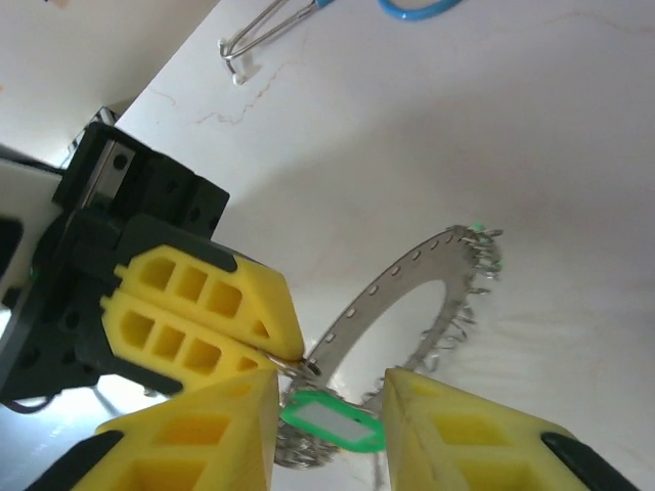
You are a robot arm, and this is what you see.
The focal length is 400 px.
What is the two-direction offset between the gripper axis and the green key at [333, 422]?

0.0 inches right, 1.9 inches down

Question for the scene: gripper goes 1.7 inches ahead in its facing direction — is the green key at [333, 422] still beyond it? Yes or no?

no

